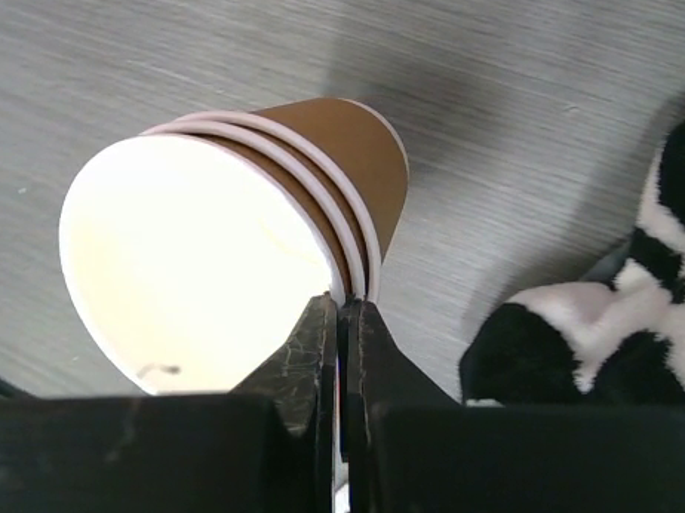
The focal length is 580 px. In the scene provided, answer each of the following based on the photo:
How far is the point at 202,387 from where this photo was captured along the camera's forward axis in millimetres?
180

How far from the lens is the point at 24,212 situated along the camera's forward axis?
38.6 centimetres

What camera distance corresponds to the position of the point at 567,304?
0.773 ft

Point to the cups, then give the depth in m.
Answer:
(223, 255), 0.199 m

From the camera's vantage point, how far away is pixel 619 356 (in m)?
0.193

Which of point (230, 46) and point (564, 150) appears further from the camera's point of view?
point (230, 46)

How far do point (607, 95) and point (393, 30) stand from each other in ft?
0.315

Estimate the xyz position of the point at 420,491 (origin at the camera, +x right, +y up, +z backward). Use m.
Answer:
(0.004, -0.013, -0.031)

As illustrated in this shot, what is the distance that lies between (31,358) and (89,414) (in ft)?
1.527

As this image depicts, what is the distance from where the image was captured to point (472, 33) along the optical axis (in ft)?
0.804

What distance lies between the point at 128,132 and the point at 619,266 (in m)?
0.266

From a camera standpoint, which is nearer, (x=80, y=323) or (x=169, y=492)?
(x=169, y=492)

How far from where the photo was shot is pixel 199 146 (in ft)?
0.468

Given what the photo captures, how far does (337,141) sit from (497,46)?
0.378ft

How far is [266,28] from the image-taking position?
278mm

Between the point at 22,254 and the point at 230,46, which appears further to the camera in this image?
the point at 22,254

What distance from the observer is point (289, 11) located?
10.66 inches

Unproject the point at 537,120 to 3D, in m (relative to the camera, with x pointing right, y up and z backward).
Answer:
(0.085, 0.059, -0.248)
